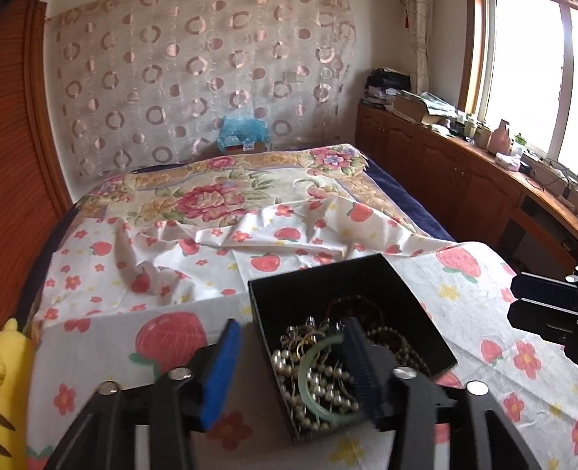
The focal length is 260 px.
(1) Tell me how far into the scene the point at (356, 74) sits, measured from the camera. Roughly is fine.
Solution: 1753mm.
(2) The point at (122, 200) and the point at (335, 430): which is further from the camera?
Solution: The point at (122, 200).
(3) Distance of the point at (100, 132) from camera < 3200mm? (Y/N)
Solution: Y.
